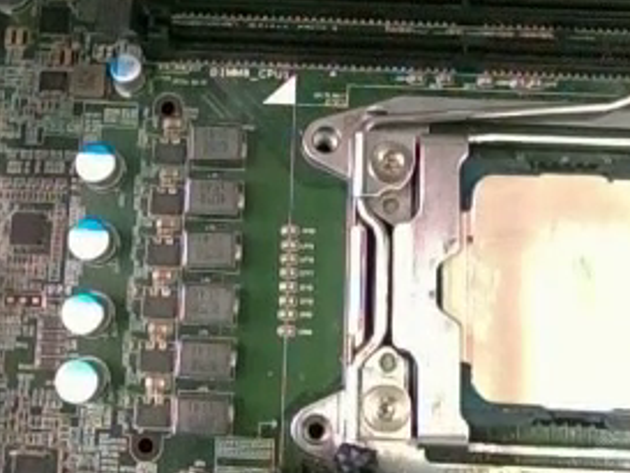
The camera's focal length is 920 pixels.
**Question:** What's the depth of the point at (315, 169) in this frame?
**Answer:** 186 mm

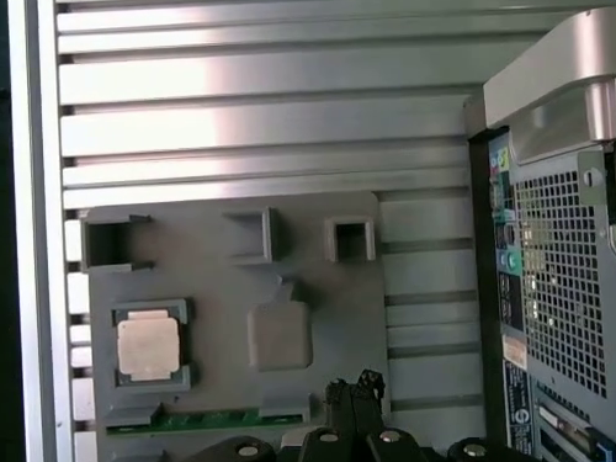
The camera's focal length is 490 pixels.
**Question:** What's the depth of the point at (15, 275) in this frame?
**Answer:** 1209 mm

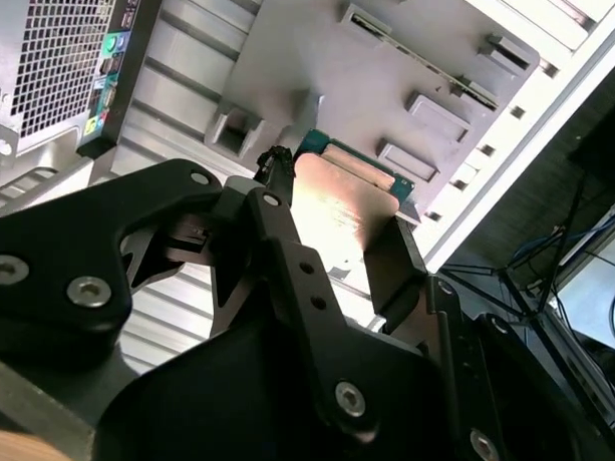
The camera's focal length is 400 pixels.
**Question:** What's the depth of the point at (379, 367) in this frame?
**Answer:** 82 mm

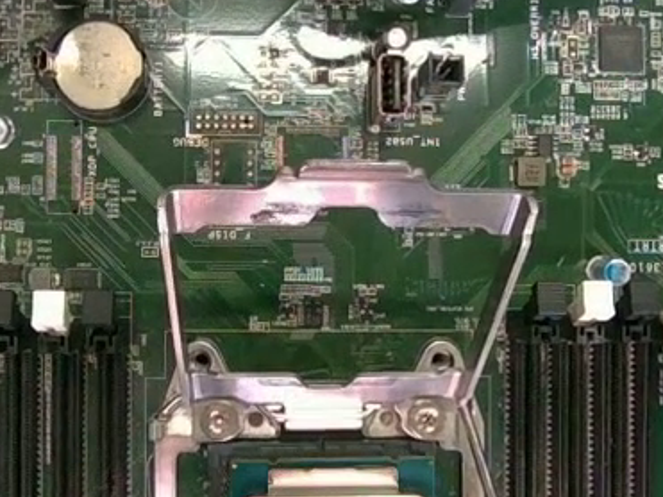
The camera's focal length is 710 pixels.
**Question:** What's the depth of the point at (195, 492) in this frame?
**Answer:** 158 mm

